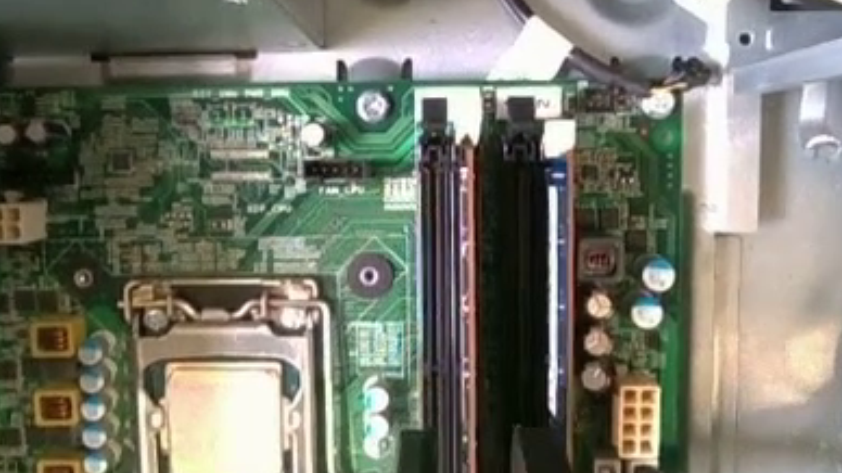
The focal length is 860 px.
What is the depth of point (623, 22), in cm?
22.7
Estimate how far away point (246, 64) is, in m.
0.224
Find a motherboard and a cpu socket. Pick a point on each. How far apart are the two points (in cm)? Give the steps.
Motherboard: pixel (46, 333), depth ≈ 22.1 cm
Cpu socket: pixel (233, 354), depth ≈ 22.1 cm
Difference in the image plane ≈ 4.9 cm
Depth difference = 22.1 - 22.1 = 0.0 cm
Straight-line distance = √(difference in the image plane² + depth difference²) = √(4.9² + 0.0²) = 4.9 cm
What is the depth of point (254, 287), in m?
0.222
